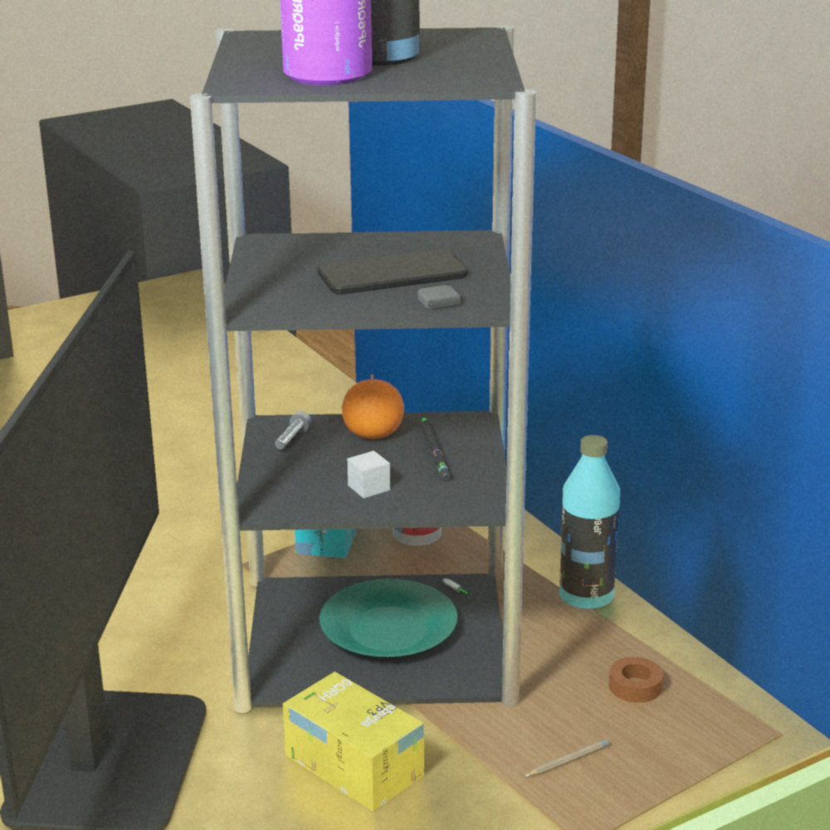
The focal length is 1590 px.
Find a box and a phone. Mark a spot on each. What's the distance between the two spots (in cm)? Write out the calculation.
Box: pixel (353, 740), depth ≈ 156.6 cm
Phone: pixel (391, 271), depth ≈ 161.6 cm
Offset across the image ≈ 46.8 cm
Depth offset = 161.6 - 156.6 = 5.0 cm
Distance = √(offset across the image² + depth offset²) = √(46.8² + 5.0²) = 47.1 cm
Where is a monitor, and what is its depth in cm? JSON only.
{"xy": [75, 584], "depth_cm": 149.4}
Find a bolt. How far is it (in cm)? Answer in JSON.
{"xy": [295, 427], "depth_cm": 177.7}
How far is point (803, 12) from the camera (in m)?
3.977
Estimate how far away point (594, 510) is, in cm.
182.7
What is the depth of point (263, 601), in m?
1.895
